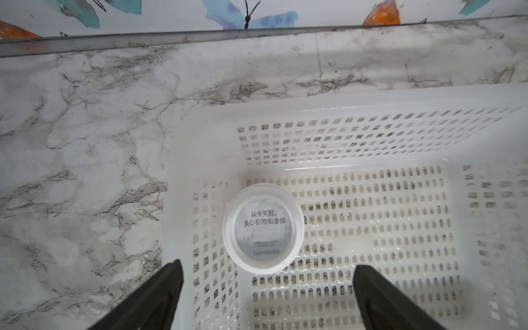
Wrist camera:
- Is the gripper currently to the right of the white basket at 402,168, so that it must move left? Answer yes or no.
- no
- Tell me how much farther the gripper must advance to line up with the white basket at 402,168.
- 15.1 cm
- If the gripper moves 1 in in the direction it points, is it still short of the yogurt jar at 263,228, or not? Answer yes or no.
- yes
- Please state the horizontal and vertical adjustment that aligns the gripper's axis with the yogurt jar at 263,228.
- 0.3 cm to the left; 2.3 cm down
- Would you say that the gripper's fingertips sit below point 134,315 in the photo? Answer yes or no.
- no
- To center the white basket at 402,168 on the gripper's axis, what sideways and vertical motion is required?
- 17.7 cm to the right; 2.1 cm down
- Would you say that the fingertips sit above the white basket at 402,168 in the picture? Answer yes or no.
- no
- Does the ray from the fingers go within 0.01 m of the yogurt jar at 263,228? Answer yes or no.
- no
